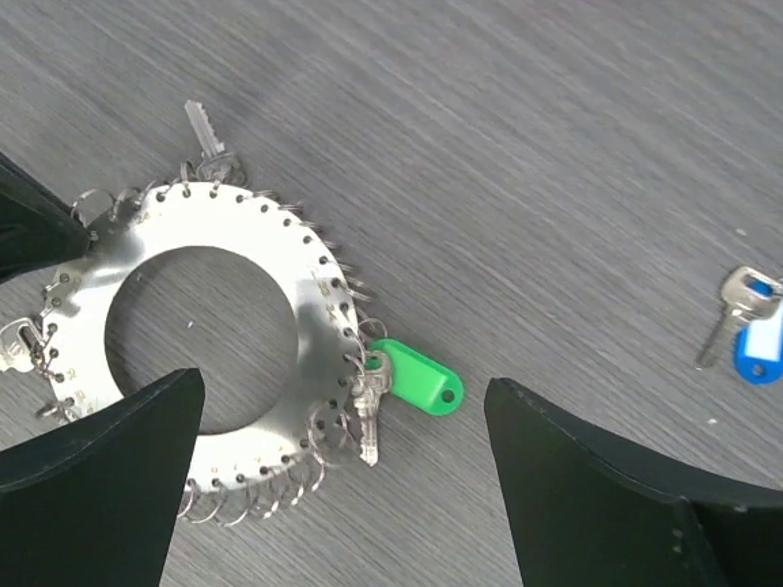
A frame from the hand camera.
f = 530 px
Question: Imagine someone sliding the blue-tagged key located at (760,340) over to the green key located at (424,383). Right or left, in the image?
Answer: Left

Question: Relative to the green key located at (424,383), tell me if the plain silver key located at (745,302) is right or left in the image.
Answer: Right

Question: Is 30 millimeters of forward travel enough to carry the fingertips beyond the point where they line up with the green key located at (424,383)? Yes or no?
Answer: No

